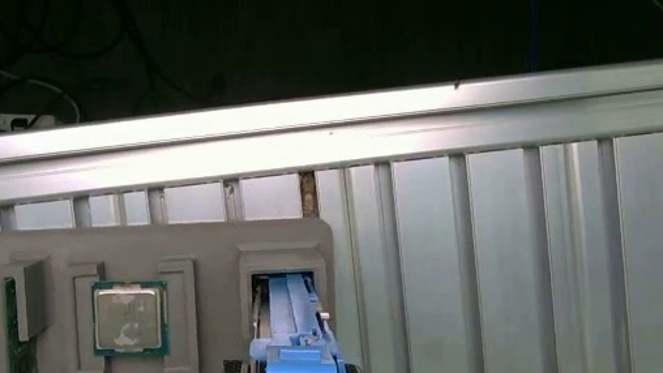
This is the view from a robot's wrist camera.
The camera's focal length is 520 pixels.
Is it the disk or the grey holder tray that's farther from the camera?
the grey holder tray
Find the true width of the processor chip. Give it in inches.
1.4 in
